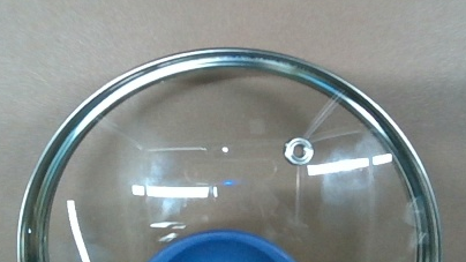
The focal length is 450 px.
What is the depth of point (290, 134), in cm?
20.0
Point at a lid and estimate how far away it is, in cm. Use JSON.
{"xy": [243, 140], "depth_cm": 20.0}
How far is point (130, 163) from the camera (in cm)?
20.1
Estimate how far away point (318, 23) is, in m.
0.213
